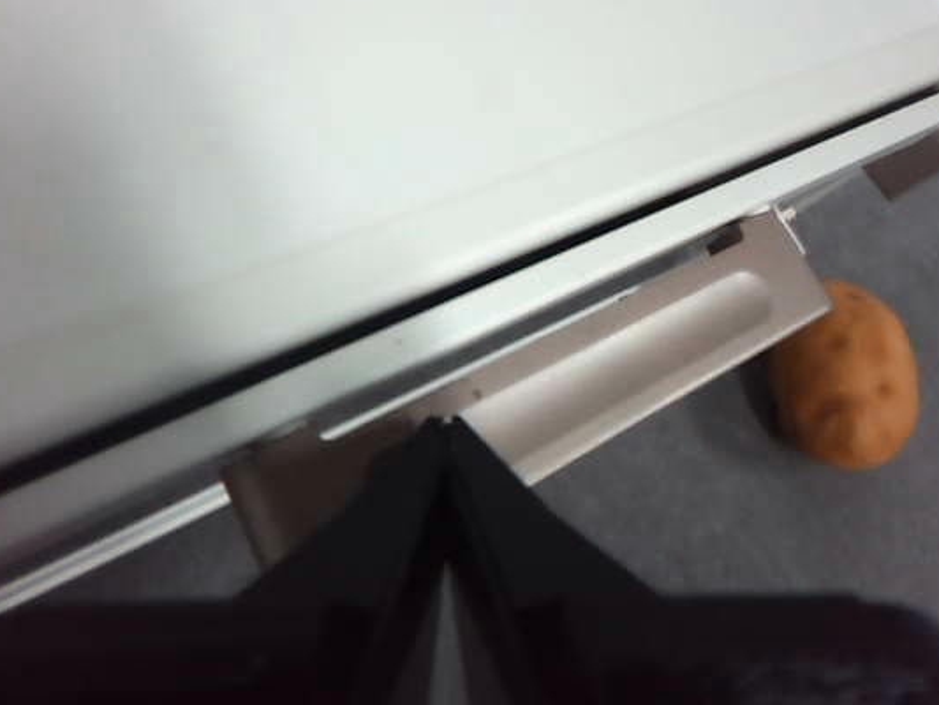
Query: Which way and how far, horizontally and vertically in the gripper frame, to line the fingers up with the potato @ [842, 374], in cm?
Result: You'd move 17.5 centimeters right and 9.1 centimeters down.
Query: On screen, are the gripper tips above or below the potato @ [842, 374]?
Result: In the camera image, the gripper tips are below the potato @ [842, 374].
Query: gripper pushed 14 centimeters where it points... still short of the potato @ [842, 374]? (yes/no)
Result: Yes.
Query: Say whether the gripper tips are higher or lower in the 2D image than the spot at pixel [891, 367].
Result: The gripper tips are lower in the 2D image.
